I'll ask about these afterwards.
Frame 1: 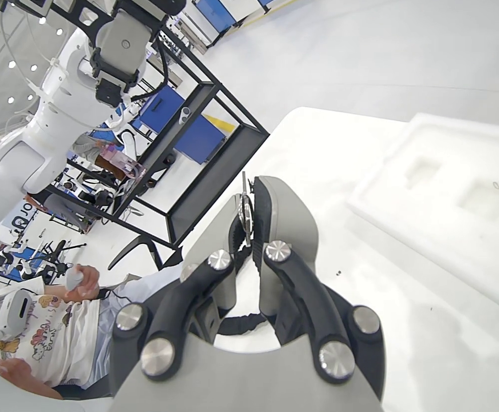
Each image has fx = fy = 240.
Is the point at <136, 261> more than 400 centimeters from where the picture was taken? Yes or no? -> no
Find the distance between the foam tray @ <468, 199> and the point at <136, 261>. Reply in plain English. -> They're about 267 centimeters apart.
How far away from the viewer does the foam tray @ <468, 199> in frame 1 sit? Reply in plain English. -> About 29 centimeters.
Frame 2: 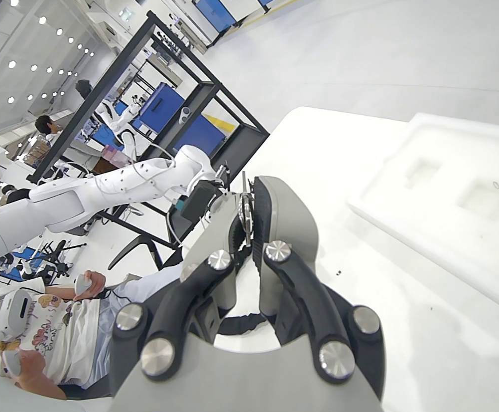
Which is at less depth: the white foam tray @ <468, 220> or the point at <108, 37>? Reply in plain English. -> The nearer one is the white foam tray @ <468, 220>.
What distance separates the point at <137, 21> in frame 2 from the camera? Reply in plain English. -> Somewhere near 491 centimeters.
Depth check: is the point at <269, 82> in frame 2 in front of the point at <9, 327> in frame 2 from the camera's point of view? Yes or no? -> no
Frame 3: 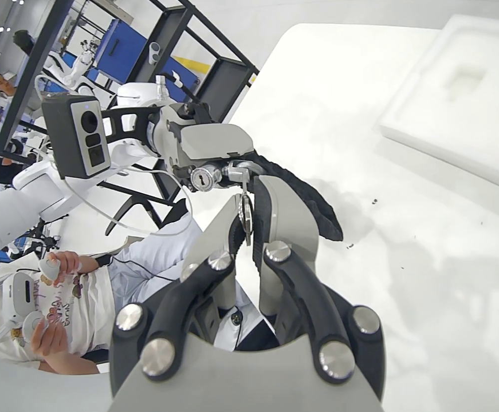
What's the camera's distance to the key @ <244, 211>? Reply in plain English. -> Approximately 12 centimeters.
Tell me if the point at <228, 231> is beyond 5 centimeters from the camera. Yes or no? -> yes
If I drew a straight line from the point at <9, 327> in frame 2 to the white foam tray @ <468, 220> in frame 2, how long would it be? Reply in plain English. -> Roughly 108 centimeters.
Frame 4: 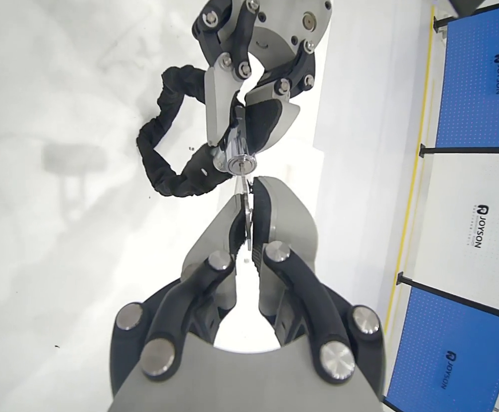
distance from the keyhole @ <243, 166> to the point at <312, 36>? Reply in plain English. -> Around 11 centimeters, point to point.
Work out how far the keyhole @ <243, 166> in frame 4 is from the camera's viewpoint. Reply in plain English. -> Depth: 15 centimeters.
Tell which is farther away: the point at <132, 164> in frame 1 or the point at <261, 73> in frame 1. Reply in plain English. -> That would be the point at <261, 73> in frame 1.
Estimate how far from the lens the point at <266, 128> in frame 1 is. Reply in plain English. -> Depth: 193 centimeters.
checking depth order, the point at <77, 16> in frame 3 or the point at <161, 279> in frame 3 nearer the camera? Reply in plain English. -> The nearer one is the point at <161, 279> in frame 3.
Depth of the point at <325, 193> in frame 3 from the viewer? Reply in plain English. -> 44 centimeters, roughly.
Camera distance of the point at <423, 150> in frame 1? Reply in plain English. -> Around 36 centimeters.
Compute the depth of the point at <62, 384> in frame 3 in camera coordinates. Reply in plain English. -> 33 centimeters or so.
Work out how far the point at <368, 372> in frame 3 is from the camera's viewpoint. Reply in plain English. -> It's 6 centimeters away.
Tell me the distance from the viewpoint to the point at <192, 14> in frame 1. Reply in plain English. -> The camera is 462 centimeters from the point at <192, 14> in frame 1.
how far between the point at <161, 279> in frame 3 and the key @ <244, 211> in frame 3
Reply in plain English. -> The distance is about 75 centimeters.
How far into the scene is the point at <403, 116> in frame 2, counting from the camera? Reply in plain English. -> 107 centimeters from the camera.
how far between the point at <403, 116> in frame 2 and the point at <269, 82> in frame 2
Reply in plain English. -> ~160 centimeters
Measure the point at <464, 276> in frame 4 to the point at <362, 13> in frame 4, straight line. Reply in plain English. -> Roughly 256 centimeters in a straight line.
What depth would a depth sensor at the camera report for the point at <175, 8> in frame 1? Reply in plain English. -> Around 22 centimeters.
